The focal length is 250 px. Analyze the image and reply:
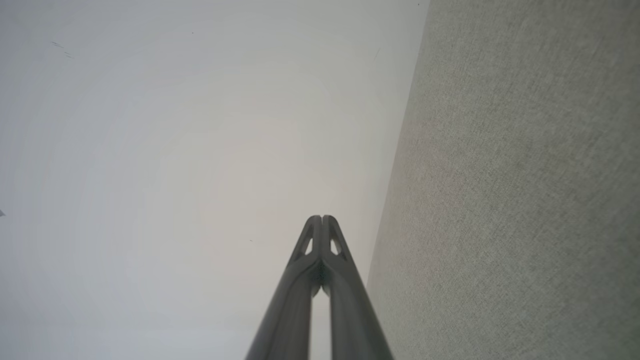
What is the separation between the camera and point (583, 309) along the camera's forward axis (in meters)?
0.116
